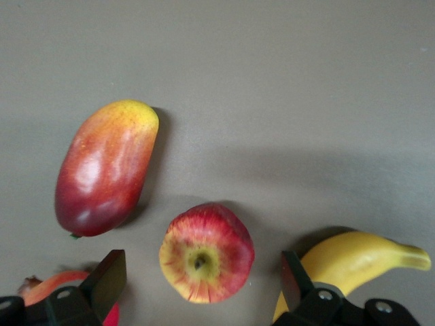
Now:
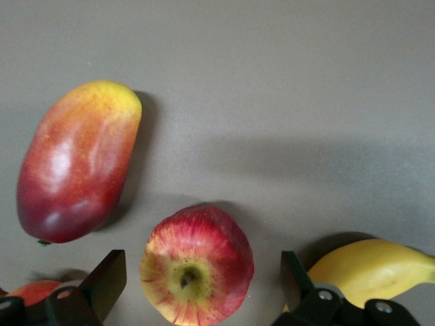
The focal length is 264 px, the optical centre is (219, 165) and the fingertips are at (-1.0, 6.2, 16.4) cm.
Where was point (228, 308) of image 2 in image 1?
[234, 286]
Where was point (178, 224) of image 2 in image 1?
[192, 217]
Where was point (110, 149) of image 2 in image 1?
[134, 157]
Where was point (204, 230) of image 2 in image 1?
[213, 222]
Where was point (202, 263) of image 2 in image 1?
[212, 249]
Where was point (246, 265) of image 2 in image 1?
[248, 251]
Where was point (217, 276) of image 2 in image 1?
[224, 259]
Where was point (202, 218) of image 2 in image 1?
[211, 212]
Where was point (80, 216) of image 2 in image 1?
[109, 212]
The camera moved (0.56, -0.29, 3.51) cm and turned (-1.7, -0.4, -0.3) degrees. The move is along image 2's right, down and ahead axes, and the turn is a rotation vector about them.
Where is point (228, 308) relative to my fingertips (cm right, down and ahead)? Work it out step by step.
Same point in image 1: (234, 286)
Lens distortion: small
Without the rotation = (234, 286) rotated by (1.7, 0.4, 0.3) degrees = (235, 277)
Parallax in y = 277 - 308 = -31 px
Pixels from centre = 277 - 165 = 112 px
Depth = (focal length · move down - pixels from centre · move ahead) / parallax = (264 · (-0.29) - 112 · 3.51) / (-31) = (-76.56 - 393.12) / (-31) = -469.68 / (-31) = 15.2 cm
Right of the camera = (x - centre x) · depth / focal length = (228 - 219) · 15.2 / 264 = 0.5 cm
Down from the camera = (y - centre y) · depth / focal length = (308 - 165) · 15.2 / 264 = 8.2 cm
Offset = (right, down, depth) - fingertips = (0.5, 8.2, 15.2) - (-1.0, 6.2, 16.4) = (1.5, 2.0, -1.2) cm
Between the fingers? no
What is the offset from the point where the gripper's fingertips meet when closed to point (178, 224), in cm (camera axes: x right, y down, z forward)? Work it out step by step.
Same point in image 1: (192, 217)
Lens distortion: small
Without the rotation = (192, 217) rotated by (1.7, 0.4, 0.3) degrees = (194, 209)
Parallax in x = 194 - 178 = 16 px
Pixels from centre = 194 - 219 = -25 px
Depth = (focal length · move right - pixels from centre · move ahead) / parallax = (264 · 0.56 - (-25) · 3.51) / 16 = (147.84 - (-87.75)) / 16 = 235.59 / 16 = 14.7 cm
Right of the camera = (x - centre x) · depth / focal length = (178 - 219) · 14.7 / 264 = -2.3 cm
Down from the camera = (y - centre y) · depth / focal length = (224 - 165) · 14.7 / 264 = 3.3 cm
Offset = (right, down, depth) - fingertips = (-2.3, 3.3, 14.7) - (-1.0, 6.2, 16.4) = (-1.3, -2.9, -1.7) cm
Between the fingers? no
